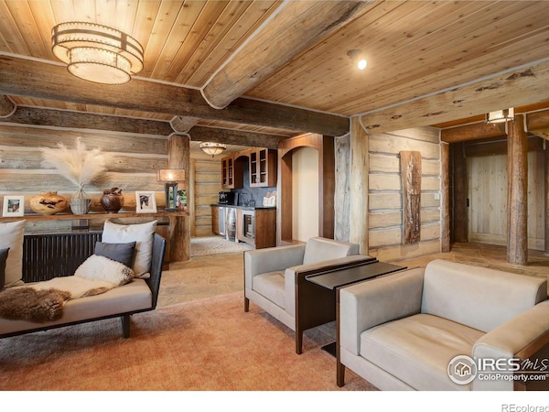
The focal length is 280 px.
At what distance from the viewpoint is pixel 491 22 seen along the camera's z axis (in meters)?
2.08

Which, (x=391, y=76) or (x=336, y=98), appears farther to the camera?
(x=336, y=98)

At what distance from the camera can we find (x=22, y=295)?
199 centimetres

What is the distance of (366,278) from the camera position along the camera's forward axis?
2.09 metres

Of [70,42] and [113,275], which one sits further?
[113,275]

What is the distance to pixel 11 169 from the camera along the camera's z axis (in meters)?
3.93

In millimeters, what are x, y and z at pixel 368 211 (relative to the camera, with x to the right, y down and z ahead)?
(1519, 96, 4616)

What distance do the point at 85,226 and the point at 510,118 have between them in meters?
6.62

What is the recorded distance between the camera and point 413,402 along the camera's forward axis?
139cm

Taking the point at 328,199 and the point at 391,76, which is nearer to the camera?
the point at 391,76

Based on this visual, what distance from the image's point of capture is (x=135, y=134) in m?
4.66

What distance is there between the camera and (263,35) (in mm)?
2010

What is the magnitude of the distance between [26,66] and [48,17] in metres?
0.79

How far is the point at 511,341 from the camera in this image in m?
1.20

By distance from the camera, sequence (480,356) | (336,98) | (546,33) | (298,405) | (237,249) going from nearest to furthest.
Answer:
(480,356) → (298,405) → (546,33) → (336,98) → (237,249)

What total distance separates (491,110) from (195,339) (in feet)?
12.4

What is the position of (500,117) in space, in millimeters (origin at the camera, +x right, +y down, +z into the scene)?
(3398, -1327, 4326)

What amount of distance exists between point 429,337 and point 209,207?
7521 mm

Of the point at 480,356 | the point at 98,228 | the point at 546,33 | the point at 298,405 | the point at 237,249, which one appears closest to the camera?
the point at 480,356

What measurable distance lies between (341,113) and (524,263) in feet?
12.9

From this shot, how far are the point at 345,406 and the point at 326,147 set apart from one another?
4.00 metres

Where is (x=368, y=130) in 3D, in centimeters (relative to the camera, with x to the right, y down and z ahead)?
(145, -117, 441)

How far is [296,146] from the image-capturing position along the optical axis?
5.64 metres
